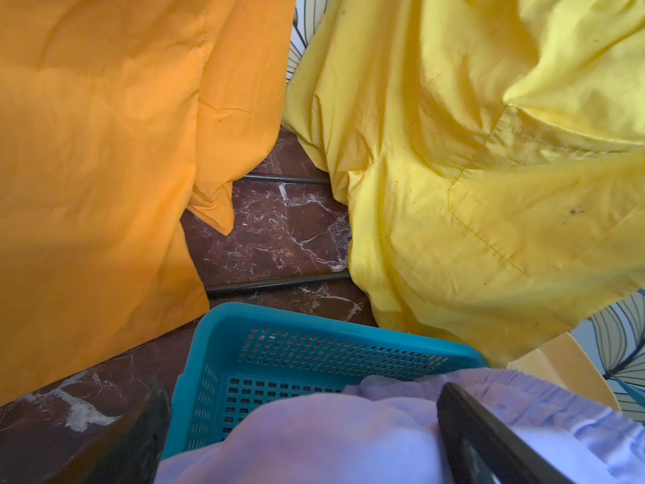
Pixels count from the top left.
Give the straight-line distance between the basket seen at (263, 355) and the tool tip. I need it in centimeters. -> 23.0
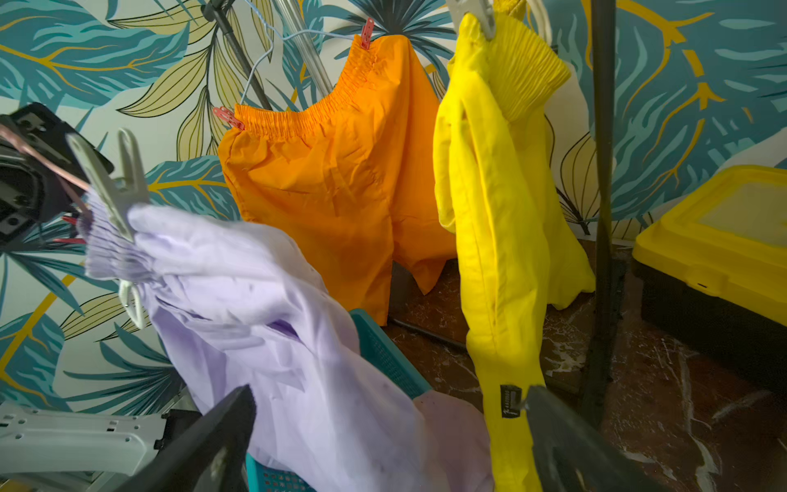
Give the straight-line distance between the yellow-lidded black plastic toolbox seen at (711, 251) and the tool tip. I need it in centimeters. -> 40.2
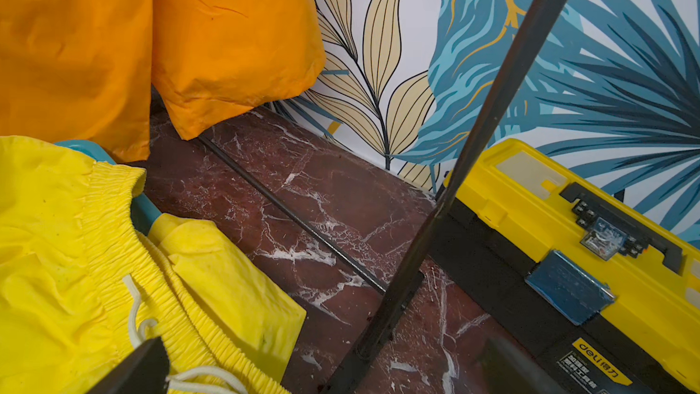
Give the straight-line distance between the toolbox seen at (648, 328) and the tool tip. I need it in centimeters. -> 40.0
